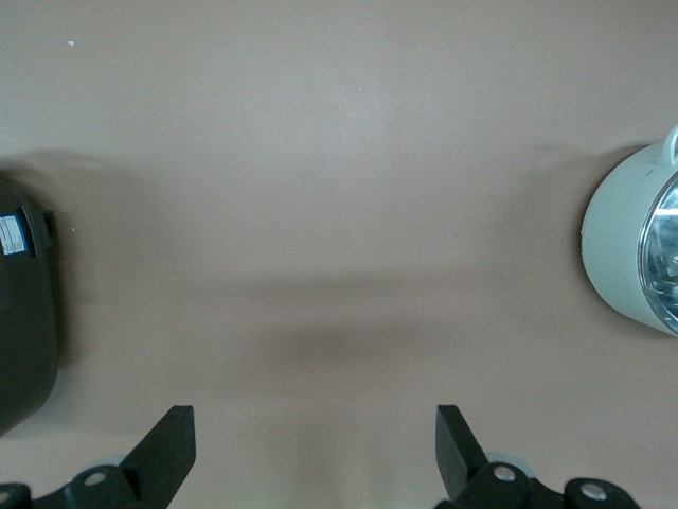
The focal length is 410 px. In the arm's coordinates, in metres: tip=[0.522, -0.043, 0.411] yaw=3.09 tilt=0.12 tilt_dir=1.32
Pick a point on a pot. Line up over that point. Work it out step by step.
Pot: pixel (636, 255)
Going straight down, the gripper lands at: (341, 242)
Error right in the picture ≈ 0.325 m
Error up in the picture ≈ 0.000 m
Picture right, in the arm's axes = (cos(yaw), sin(yaw)) = (cos(3.09), sin(3.09)) = (-0.999, 0.052)
Picture up, in the arm's axes = (-sin(yaw), cos(yaw)) = (-0.052, -0.999)
Move = error right × picture right + error up × picture up = 0.325 × (-0.999, 0.052) + 0.000 × (-0.052, -0.999) = (-0.325, 0.017) m
Target = tip + move = (0.522, -0.043) + (-0.325, 0.017) = (0.197, -0.026) m
Length of the move = √((-0.325)² + 0.017²) = 0.325 m
Lined up before moving (within 0.02 m)? 0.325 ≥ 0.02, so no
